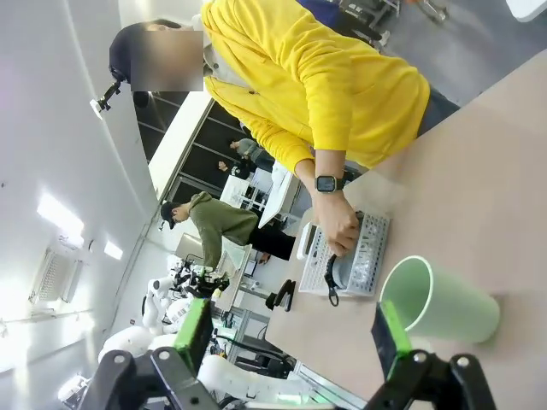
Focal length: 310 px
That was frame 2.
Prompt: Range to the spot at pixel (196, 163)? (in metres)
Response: Roughly 5.84 m.

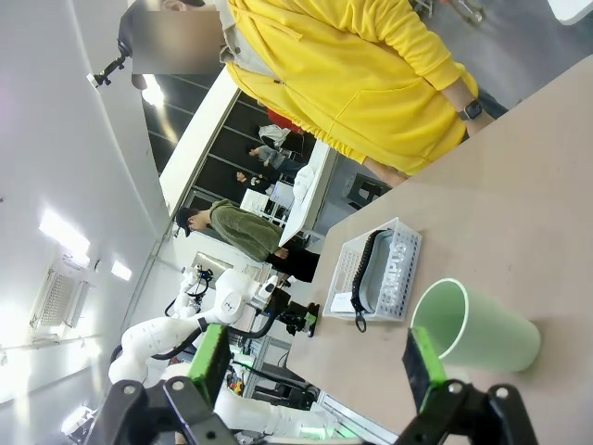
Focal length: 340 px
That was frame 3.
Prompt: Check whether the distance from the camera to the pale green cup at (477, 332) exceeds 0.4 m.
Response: No.

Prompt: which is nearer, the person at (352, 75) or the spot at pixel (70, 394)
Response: The person at (352, 75), it seems.

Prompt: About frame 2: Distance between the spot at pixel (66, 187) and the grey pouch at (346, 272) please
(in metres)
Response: That's roughly 2.60 m.

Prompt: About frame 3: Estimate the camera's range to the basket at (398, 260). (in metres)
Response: About 0.66 m from the camera.

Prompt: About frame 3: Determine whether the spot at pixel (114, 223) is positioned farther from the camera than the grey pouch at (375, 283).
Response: Yes.

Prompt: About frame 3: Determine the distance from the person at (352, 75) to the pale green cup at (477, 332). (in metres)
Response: 0.61 m

